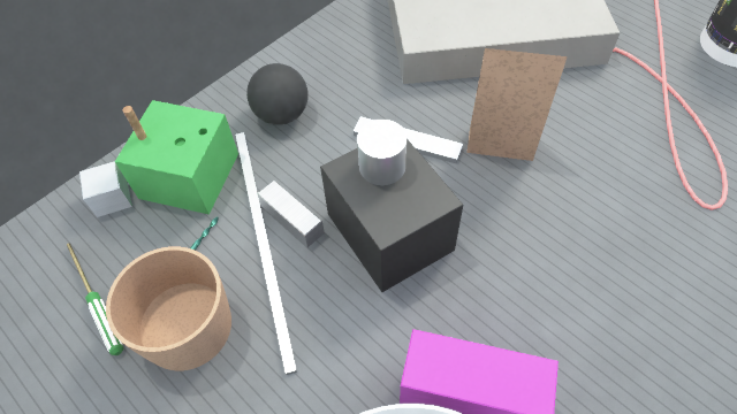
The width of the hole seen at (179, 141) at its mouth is 0.4 inches.
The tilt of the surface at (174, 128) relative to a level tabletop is 0 deg.
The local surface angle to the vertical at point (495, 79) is 0 deg.
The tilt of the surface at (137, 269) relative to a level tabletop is 86 deg.
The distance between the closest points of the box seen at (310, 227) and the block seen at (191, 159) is 1.6 inches.
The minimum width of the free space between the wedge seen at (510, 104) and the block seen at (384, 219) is 2.7 inches.
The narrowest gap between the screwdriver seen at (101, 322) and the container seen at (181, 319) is 0.5 inches.
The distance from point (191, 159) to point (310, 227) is 4.4 inches.
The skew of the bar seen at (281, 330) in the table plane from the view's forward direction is 13 deg.
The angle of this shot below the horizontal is 57 deg.
